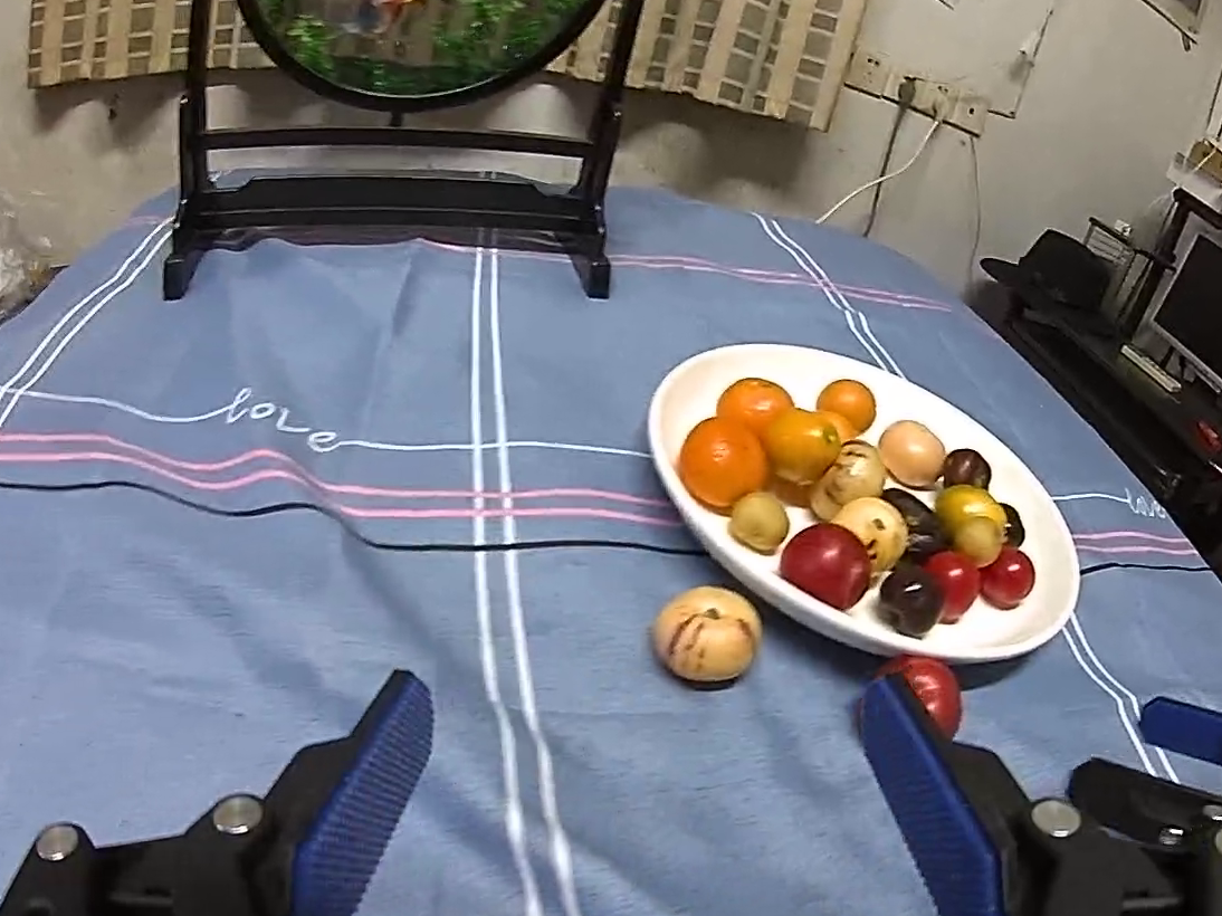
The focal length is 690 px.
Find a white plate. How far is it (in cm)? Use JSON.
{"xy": [690, 389], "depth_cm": 38.3}
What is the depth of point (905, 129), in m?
1.138
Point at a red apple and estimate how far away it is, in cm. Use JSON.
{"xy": [827, 560], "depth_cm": 27.0}
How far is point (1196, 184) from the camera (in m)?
0.996
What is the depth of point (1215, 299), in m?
1.088
